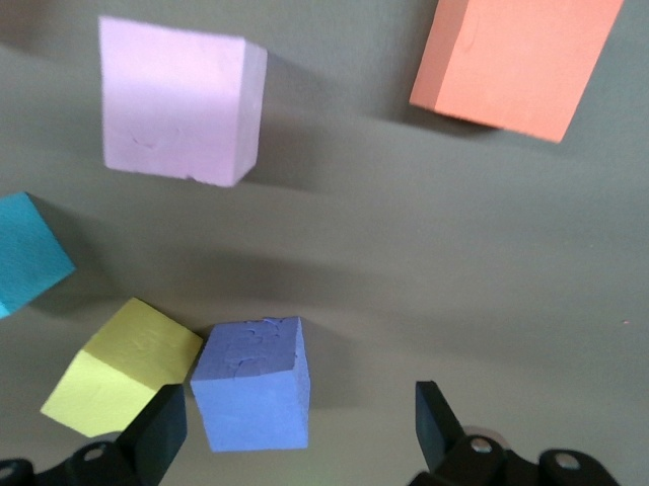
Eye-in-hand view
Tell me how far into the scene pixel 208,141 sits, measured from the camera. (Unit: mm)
174

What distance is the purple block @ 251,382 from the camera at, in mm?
224

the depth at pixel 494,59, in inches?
6.2

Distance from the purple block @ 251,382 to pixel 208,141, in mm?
135

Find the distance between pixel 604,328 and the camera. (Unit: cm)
27.2

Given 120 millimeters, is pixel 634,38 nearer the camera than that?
no

